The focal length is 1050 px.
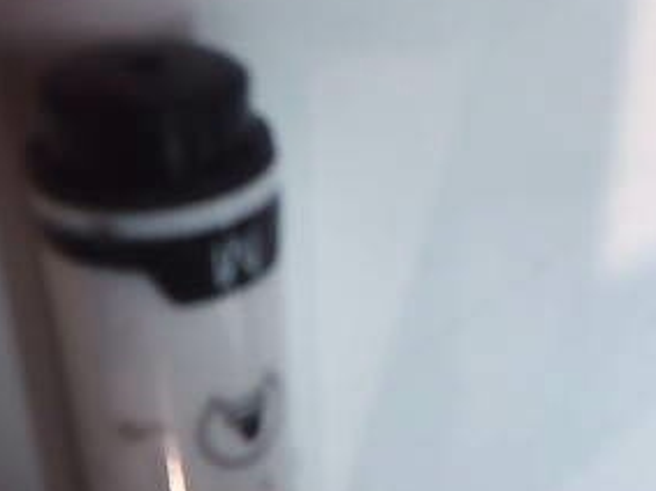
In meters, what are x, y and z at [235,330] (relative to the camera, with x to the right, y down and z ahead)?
(-0.006, 0.006, 0.071)

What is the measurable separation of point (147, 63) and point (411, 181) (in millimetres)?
21

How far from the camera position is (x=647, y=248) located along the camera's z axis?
8.1 centimetres

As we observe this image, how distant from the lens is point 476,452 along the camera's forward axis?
0.09 m

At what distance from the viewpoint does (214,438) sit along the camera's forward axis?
0.07 m

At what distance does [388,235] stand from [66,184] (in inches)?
0.96

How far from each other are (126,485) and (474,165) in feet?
0.11

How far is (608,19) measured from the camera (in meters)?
0.07

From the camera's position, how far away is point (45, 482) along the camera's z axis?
0.286ft

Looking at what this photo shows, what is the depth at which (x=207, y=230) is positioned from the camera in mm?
67

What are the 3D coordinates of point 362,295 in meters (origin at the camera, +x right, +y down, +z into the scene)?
(0.003, 0.004, 0.081)

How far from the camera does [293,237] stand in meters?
0.08

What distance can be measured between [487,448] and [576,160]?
0.03m

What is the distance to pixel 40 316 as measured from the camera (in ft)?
0.26

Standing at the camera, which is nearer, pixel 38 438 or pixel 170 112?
pixel 170 112

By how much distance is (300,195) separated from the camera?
77 mm

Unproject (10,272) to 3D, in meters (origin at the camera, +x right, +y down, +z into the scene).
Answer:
(-0.023, 0.002, 0.077)
